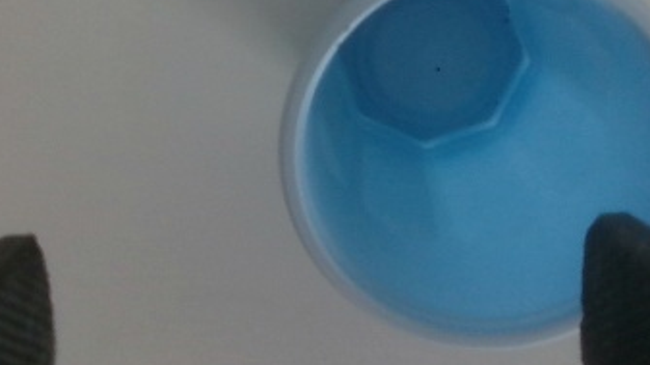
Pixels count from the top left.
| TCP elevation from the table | 4.4in |
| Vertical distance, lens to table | 8.8in |
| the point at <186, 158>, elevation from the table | 0.0in |
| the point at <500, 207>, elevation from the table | 1.2in |
